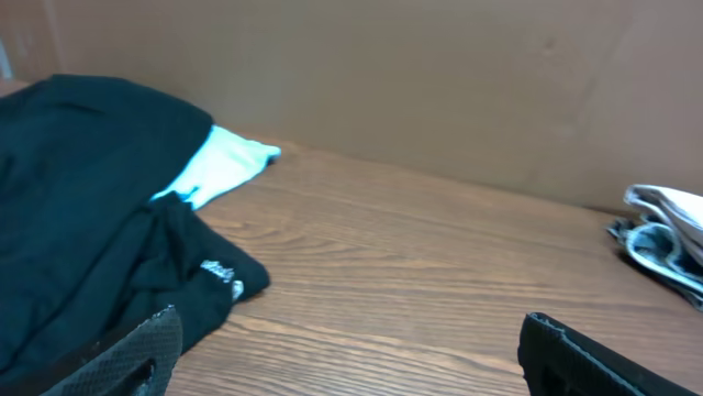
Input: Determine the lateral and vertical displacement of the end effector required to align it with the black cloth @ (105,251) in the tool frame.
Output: 193 millimeters left and 86 millimeters down
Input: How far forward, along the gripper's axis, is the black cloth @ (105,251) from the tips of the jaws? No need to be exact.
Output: 159 millimeters
